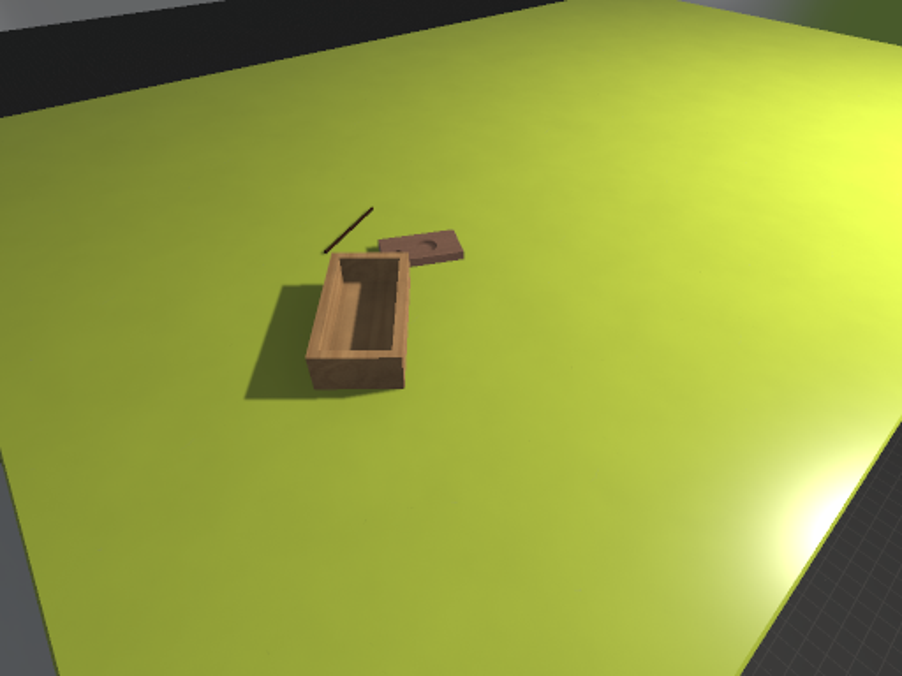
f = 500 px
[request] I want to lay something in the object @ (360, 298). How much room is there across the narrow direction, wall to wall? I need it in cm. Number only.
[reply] 5
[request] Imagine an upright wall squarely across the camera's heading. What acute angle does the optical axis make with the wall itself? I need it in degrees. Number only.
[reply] 45
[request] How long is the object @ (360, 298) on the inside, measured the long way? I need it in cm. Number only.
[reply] 10
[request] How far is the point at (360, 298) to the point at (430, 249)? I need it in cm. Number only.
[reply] 9
